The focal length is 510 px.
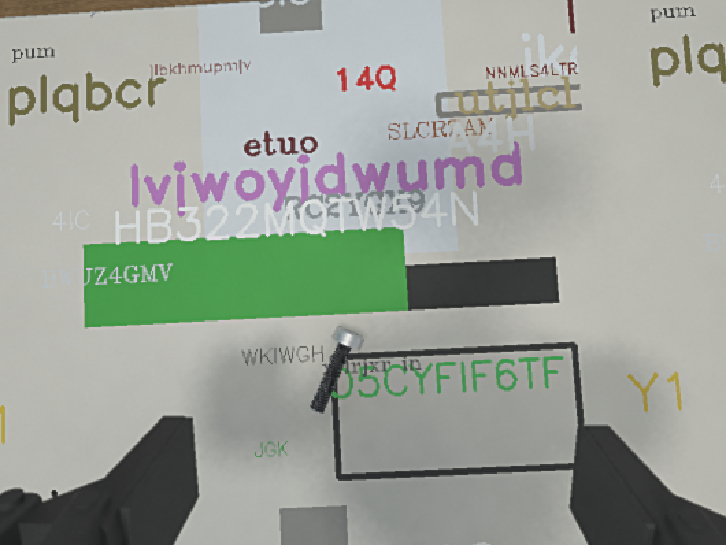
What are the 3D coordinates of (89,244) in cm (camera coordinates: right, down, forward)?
(-14.1, -1.5, 26.1)

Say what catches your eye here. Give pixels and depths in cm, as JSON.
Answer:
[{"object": "bolt", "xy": [336, 366], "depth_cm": 24.6}]

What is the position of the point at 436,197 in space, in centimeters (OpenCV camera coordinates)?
(3.7, -3.8, 25.9)

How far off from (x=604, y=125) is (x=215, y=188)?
20.3 cm

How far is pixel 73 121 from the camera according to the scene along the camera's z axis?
264 millimetres

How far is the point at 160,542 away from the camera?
0.115m

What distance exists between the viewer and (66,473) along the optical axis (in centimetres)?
25.5

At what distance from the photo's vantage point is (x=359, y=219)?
0.259 meters

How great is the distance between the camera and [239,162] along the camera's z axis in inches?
10.30

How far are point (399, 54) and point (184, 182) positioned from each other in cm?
13.0

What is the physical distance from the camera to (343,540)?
0.252m

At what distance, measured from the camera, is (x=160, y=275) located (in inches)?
10.21

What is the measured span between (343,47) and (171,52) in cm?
9.1

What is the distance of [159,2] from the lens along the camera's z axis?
1173mm

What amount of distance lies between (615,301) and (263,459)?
19.2cm
